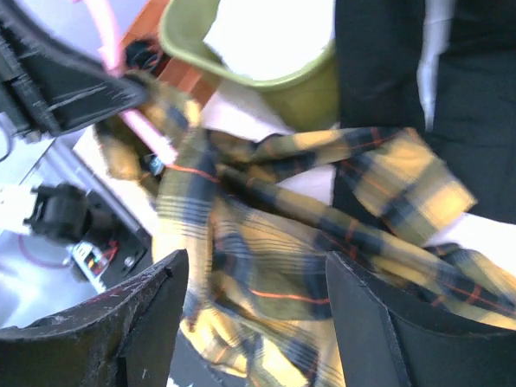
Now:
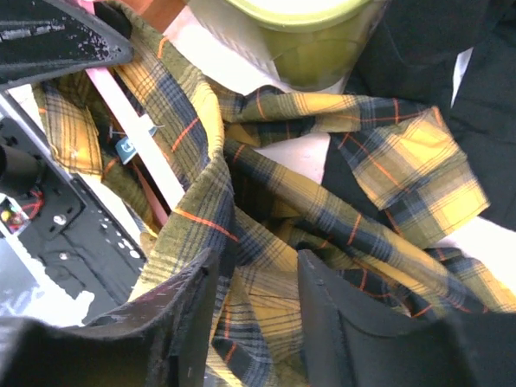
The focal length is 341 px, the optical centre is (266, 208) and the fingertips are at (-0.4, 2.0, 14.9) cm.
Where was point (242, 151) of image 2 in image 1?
[253, 181]
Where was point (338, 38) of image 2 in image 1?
[318, 88]
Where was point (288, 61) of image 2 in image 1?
[287, 112]
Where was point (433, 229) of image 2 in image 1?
[424, 227]
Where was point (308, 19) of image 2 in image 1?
[289, 78]
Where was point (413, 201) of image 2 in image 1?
[402, 205]
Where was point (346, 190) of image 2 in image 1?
[350, 206]
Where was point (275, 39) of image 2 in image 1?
[273, 98]
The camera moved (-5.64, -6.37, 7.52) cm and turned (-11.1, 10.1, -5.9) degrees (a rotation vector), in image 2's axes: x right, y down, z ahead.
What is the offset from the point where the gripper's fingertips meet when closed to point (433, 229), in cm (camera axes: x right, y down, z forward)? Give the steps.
Match in image 1: (424, 227)
Lens distortion: small
Corrected for the turn = (424, 227) rotated by (11.1, -10.1, 5.9) degrees = (357, 174)
Parallax in x = 357 - 433 = -76 px
Pixels from centre = 357 - 266 = 91 px
Depth = (focal length × move right - pixels from centre × move ahead) / parallax = (341 × (-5.64) - 91 × 7.52) / (-76) = (-1923.24 - 684.32) / (-76) = -2607.56 / (-76) = 34.3 cm
Right of the camera ≈ 16.9 cm
Down from the camera ≈ 2.2 cm
Offset = (right, down, depth) - fingertips = (16.9, 2.2, 34.3) - (-0.4, 2.0, 14.9) = (17.3, 0.2, 19.4) cm
Between the fingers? no
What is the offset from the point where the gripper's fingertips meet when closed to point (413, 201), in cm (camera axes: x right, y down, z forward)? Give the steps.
Match in image 1: (402, 205)
Lens distortion: small
Corrected for the turn = (402, 205) rotated by (11.1, -10.1, 5.9) degrees = (341, 150)
Parallax in x = 341 - 413 = -72 px
Pixels from centre = 341 - 266 = 75 px
Depth = (focal length × move right - pixels from centre × move ahead) / parallax = (341 × (-5.64) - 75 × 7.52) / (-72) = (-1923.24 - 564) / (-72) = -2487.24 / (-72) = 34.5 cm
Right of the camera ≈ 15.0 cm
Down from the camera ≈ -0.7 cm
Offset = (right, down, depth) - fingertips = (15.0, -0.7, 34.5) - (-0.4, 2.0, 14.9) = (15.4, -2.7, 19.6) cm
Between the fingers? no
